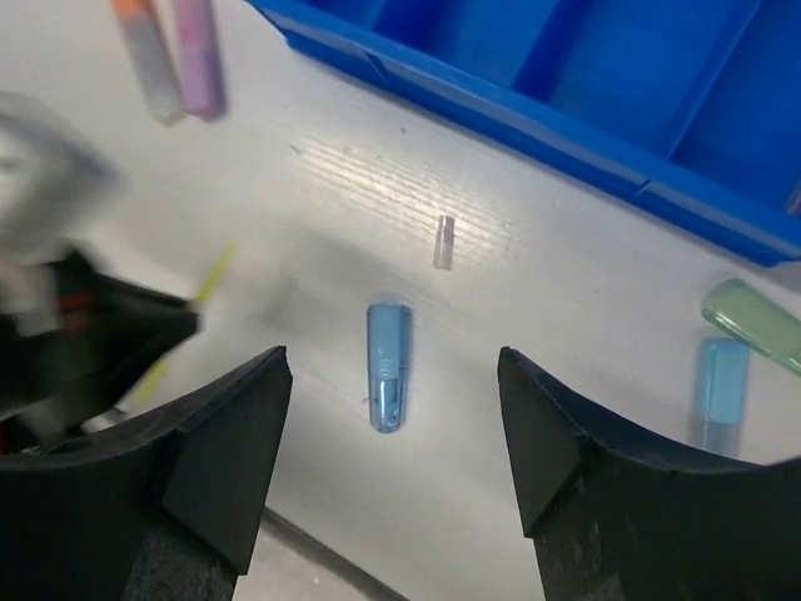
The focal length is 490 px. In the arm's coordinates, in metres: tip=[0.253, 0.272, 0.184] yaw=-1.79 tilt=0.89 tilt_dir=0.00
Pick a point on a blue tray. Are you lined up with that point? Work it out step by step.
Blue tray: at (660, 100)
Spot straight below the gripper: (473, 323)
Offset right in the image: about 0.108 m
Offset up in the image: about 0.131 m
Image right, in the arm's axes = (cos(yaw), sin(yaw)) = (cos(-1.79), sin(-1.79)) = (-0.217, -0.976)
Image up, in the arm's axes = (-sin(yaw), cos(yaw)) = (0.976, -0.217)
Move = offset right * image right + offset up * image up = 0.108 * (-0.217, -0.976) + 0.131 * (0.976, -0.217) = (0.104, -0.134) m
Target = tip + move = (0.253, 0.272) + (0.104, -0.134) = (0.357, 0.138) m
Distance to move = sqrt(0.104^2 + (-0.134)^2) = 0.170 m
Lined up (within 0.02 m)? 0.170 >= 0.02, so no
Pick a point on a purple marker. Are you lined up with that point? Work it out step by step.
Purple marker: at (202, 69)
Spot straight below the gripper: (473, 323)
Offset right in the image: about -0.183 m
Offset up in the image: about 0.174 m
Image right, in the arm's axes = (cos(yaw), sin(yaw)) = (cos(-1.79), sin(-1.79)) = (-0.217, -0.976)
Image up, in the arm's axes = (-sin(yaw), cos(yaw)) = (0.976, -0.217)
Move = offset right * image right + offset up * image up = -0.183 * (-0.217, -0.976) + 0.174 * (0.976, -0.217) = (0.210, 0.141) m
Target = tip + move = (0.253, 0.272) + (0.210, 0.141) = (0.463, 0.413) m
Distance to move = sqrt(0.210^2 + 0.141^2) = 0.253 m
Lined up (within 0.02 m)? 0.253 >= 0.02, so no
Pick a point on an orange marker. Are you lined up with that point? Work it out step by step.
Orange marker: at (159, 103)
Spot straight below the gripper: (473, 323)
Offset right in the image: about -0.224 m
Offset up in the image: about 0.157 m
Image right, in the arm's axes = (cos(yaw), sin(yaw)) = (cos(-1.79), sin(-1.79)) = (-0.217, -0.976)
Image up, in the arm's axes = (-sin(yaw), cos(yaw)) = (0.976, -0.217)
Move = offset right * image right + offset up * image up = -0.224 * (-0.217, -0.976) + 0.157 * (0.976, -0.217) = (0.202, 0.185) m
Target = tip + move = (0.253, 0.272) + (0.202, 0.185) = (0.455, 0.457) m
Distance to move = sqrt(0.202^2 + 0.185^2) = 0.274 m
Lined up (within 0.02 m)? 0.274 >= 0.02, so no
